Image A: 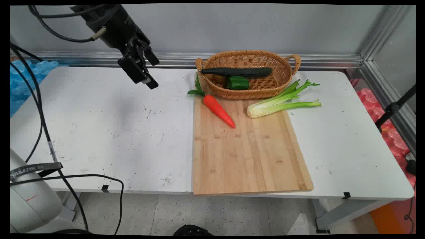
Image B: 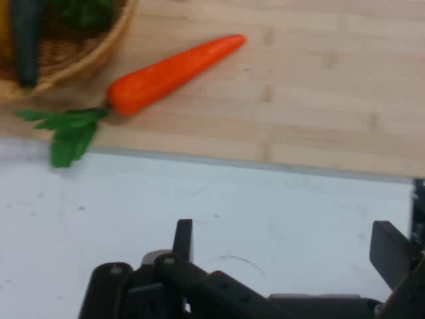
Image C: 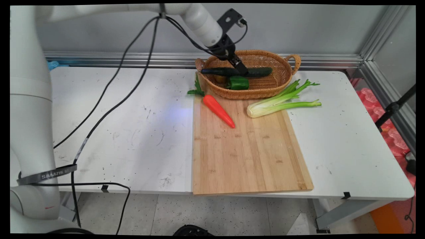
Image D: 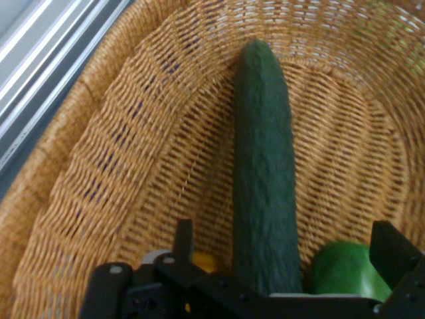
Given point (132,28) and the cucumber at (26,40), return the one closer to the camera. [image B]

The cucumber at (26,40)

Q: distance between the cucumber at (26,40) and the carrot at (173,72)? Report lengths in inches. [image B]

Roughly 5.7in

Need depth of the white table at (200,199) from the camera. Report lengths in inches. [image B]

Roughly 17.5in

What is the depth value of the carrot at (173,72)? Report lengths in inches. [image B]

Roughly 17.2in

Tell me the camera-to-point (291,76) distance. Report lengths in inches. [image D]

Roughly 11.7in

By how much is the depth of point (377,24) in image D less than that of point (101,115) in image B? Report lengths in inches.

5.5in

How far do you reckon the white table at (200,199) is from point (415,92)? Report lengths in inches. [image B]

Roughly 10.6in

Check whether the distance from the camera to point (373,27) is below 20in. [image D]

Yes

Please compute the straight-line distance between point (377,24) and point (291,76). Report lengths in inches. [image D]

Roughly 2.7in

